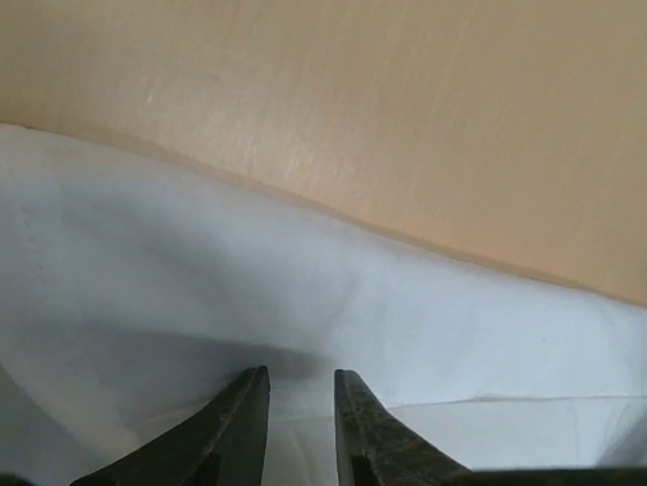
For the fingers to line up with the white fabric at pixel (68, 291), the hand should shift 4.8 centimeters to the left.
